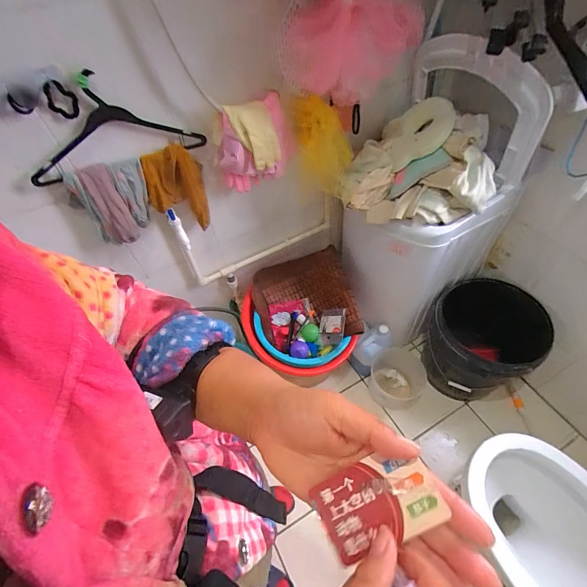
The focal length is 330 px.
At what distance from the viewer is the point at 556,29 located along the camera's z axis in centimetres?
73.9

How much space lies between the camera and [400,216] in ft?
3.029

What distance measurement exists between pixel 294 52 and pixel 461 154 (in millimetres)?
504

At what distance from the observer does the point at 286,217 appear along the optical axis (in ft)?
4.073

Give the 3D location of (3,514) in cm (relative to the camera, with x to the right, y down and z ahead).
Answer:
(-13.6, 10.4, 15.4)

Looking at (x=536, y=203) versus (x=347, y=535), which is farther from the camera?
(x=536, y=203)

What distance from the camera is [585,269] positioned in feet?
3.590

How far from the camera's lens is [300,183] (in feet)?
3.750

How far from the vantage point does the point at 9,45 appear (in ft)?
1.920

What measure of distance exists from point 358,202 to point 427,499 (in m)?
0.937

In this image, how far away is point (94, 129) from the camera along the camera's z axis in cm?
74.2

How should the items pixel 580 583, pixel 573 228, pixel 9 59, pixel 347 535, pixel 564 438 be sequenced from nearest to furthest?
pixel 347 535 < pixel 9 59 < pixel 580 583 < pixel 573 228 < pixel 564 438

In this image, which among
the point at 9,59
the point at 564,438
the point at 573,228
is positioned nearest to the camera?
the point at 9,59

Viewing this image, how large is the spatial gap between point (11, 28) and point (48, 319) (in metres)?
0.694

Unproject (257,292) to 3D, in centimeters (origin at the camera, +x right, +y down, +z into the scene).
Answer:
(-13.8, -0.3, 126.0)

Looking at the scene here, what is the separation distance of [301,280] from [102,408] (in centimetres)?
112.2

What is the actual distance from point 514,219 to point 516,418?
813 mm

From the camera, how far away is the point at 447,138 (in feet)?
3.008

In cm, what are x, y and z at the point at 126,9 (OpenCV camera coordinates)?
(-32.1, -54.8, 63.3)

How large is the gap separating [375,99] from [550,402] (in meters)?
1.373

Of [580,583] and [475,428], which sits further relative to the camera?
[475,428]

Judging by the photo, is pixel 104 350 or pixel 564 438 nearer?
pixel 104 350

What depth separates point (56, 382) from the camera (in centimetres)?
21.7
